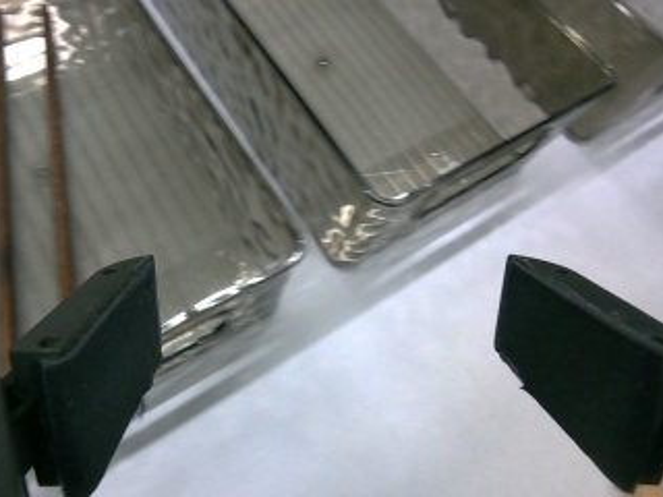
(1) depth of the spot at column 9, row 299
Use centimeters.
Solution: 20.1 cm
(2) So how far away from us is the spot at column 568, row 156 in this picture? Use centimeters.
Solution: 31.2 cm
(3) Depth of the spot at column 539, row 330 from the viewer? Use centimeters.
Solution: 8.8 cm
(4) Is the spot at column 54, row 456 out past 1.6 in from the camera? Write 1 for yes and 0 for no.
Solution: 1
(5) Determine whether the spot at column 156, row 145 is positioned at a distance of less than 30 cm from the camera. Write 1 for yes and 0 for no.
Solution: 1
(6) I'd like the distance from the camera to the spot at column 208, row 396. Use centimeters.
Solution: 20.7 cm
